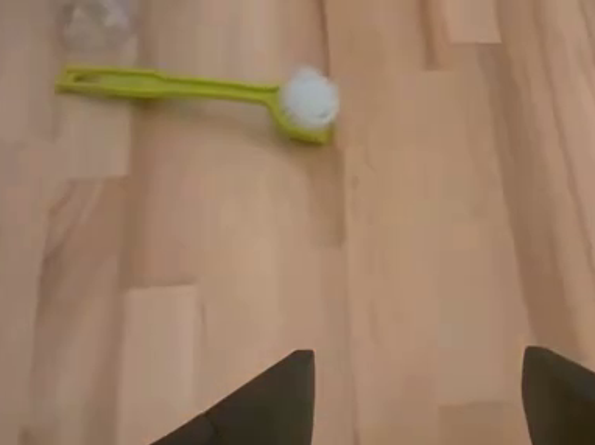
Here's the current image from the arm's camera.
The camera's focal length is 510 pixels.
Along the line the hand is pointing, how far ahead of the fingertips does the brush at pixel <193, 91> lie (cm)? 26.7 cm
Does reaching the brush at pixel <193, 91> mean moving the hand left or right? left
